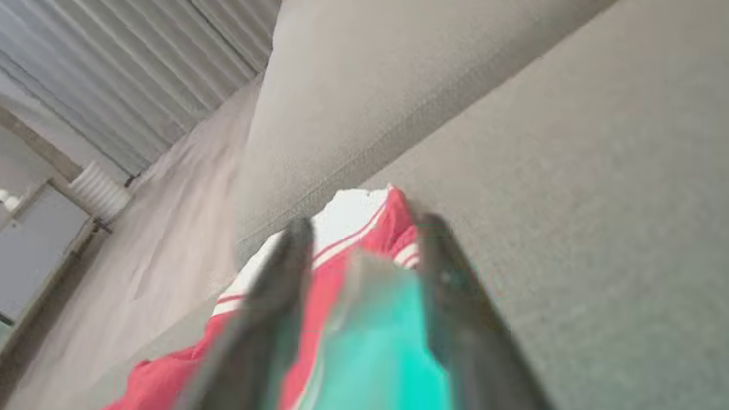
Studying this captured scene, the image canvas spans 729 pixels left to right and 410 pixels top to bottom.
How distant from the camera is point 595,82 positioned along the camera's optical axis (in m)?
0.25

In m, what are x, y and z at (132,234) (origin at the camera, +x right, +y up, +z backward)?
(-1.274, -0.164, -2.551)

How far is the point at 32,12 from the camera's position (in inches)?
128.52

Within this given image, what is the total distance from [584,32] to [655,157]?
0.16 meters

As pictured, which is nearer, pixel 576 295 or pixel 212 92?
pixel 576 295

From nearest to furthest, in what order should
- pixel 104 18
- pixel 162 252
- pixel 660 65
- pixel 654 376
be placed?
pixel 654 376
pixel 660 65
pixel 162 252
pixel 104 18

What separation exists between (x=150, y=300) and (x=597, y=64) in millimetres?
1692

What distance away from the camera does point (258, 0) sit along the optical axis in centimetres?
338.2

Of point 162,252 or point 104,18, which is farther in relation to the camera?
point 104,18

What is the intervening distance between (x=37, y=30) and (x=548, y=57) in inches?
161.44

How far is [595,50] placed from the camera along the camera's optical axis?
0.28 m

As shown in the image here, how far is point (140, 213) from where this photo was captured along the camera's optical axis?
2.83 meters

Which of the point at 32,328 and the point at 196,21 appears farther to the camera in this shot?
the point at 196,21

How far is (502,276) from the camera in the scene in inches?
7.72

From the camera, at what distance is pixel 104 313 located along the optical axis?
6.165 feet

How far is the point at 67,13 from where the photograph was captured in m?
3.29

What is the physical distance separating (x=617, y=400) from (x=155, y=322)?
155.2 centimetres

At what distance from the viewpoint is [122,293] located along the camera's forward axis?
190.8 cm

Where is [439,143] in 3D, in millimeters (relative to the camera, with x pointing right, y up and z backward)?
(52, 43, -325)

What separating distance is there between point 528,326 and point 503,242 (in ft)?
0.15

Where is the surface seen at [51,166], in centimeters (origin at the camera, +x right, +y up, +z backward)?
(-215.6, 26.4, -316.7)

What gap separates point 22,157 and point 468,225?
3.63 m

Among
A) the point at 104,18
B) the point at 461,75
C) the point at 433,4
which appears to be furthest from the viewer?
the point at 104,18
